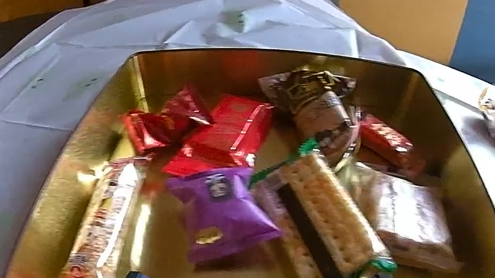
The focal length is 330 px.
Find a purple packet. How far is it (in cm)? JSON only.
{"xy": [223, 219], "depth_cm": 18.4}
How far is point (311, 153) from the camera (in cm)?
21.6
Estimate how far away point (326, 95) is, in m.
0.25
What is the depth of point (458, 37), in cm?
76.4
